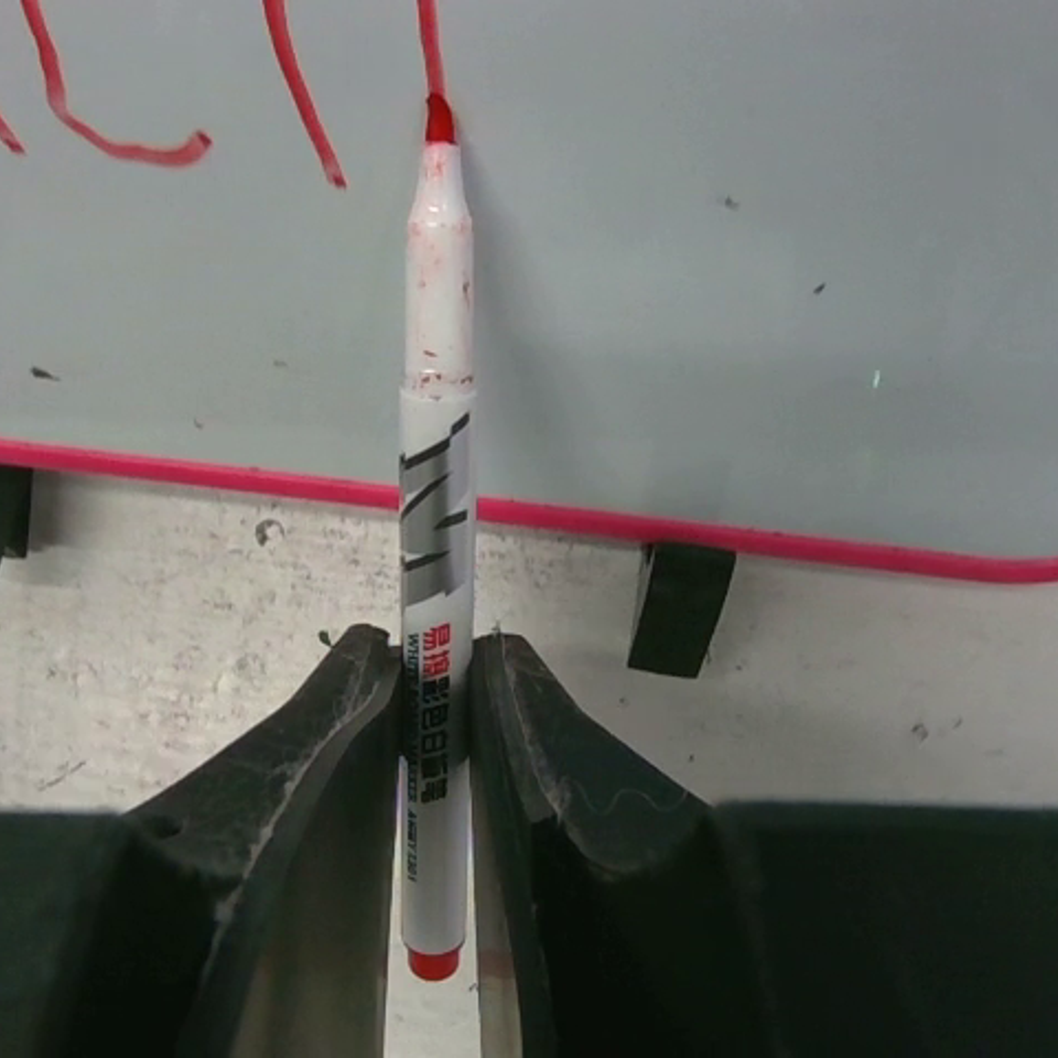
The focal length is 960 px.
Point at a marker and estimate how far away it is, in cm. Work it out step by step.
Position in the image: (437, 353)
Opposite edges: (437, 95), (437, 979)
Size in the image = 979 - 95 = 884 px
Physical size ≈ 11.7 cm
Distance from the camera = focal length · physical size / size in the image = 960 · 11.7 / 884 = 12.7 cm
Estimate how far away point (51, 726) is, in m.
0.212
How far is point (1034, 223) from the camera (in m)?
0.106
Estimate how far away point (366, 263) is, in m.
0.129
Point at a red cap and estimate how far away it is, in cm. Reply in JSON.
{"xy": [437, 964], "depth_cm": 13.6}
